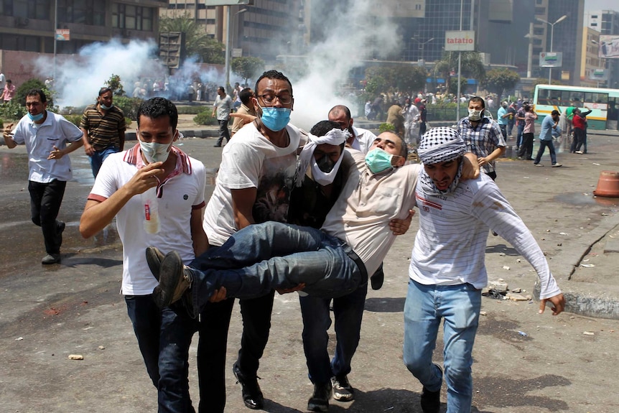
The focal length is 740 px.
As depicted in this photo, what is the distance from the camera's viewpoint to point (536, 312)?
625 centimetres

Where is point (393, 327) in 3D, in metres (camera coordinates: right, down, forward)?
(0.65, 0.93, 5.70)

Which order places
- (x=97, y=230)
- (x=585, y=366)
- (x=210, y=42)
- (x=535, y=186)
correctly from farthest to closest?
1. (x=210, y=42)
2. (x=535, y=186)
3. (x=585, y=366)
4. (x=97, y=230)

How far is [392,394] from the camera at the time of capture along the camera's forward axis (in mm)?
4391

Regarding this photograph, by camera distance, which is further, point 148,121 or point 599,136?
point 599,136

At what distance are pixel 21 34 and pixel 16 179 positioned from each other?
4535 centimetres

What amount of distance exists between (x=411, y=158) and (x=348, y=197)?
15039mm

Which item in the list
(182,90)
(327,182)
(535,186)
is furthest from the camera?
(182,90)

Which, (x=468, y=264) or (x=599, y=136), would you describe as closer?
(x=468, y=264)

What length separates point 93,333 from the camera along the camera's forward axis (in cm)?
541

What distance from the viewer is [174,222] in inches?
131

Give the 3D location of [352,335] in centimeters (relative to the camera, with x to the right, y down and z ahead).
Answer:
(24, 73, 418)

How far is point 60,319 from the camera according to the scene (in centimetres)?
579

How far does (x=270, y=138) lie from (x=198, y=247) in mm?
662

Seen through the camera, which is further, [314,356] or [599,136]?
[599,136]

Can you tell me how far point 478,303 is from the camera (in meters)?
3.61

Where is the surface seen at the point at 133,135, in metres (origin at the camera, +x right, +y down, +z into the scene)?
(-5.44, -2.19, 22.75)

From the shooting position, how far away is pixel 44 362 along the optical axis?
4828 mm

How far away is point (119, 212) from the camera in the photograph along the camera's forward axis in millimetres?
3273

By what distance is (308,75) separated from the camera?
47.6 metres

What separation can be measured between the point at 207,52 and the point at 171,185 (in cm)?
7548

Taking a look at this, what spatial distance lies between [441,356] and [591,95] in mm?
41485

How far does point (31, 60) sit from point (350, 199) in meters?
41.3
